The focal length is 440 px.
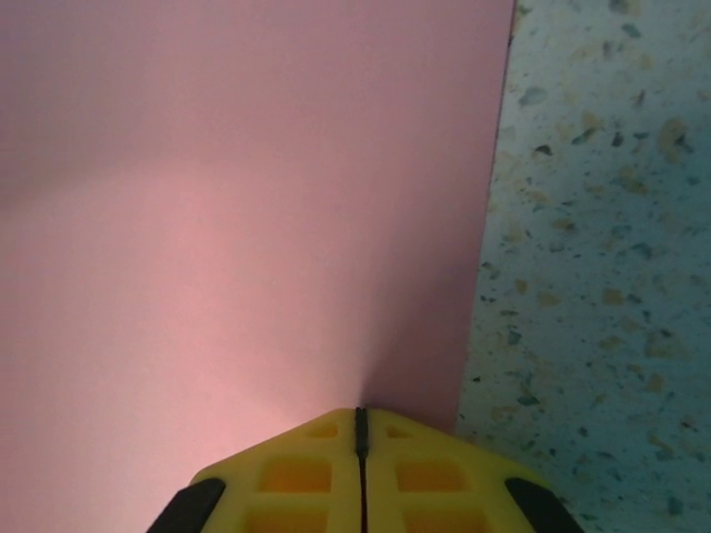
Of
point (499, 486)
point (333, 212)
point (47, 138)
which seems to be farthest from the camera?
point (47, 138)

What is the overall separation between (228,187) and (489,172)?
58mm

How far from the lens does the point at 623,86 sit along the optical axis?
0.060 m

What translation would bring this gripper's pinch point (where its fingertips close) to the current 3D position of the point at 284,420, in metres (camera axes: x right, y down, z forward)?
(-0.019, 0.002, 0.014)

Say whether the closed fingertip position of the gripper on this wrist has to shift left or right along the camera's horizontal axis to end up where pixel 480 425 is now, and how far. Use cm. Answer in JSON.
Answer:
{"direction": "right", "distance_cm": 2.2}

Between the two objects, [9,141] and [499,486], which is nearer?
[499,486]

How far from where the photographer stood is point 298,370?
0.330 feet

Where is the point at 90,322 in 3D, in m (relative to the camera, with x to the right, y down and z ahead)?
(-0.086, 0.017, 0.139)

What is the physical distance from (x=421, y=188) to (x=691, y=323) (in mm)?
46

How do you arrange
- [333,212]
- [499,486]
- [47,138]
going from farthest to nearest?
[47,138] → [333,212] → [499,486]

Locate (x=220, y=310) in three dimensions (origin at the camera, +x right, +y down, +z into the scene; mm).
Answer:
(-34, 10, 109)

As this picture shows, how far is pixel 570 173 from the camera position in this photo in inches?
2.58

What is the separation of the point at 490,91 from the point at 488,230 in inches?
0.87

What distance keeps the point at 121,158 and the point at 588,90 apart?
10.9cm

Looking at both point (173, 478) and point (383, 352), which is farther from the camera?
point (173, 478)

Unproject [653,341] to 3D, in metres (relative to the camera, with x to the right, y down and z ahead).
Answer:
(0.045, 0.011, 0.065)

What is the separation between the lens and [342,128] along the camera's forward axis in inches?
3.23

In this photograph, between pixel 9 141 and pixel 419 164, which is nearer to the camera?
pixel 419 164

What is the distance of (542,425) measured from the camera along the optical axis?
76 millimetres

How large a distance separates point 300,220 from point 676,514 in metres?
0.083

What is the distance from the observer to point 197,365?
0.387 ft

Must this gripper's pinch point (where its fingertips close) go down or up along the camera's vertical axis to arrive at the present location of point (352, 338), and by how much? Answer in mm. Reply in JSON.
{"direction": "up", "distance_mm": 21}

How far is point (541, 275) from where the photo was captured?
7.1cm

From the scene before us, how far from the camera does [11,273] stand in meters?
0.159

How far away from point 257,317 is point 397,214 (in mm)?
44

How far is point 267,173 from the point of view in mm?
93

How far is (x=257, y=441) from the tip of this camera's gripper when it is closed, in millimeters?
35
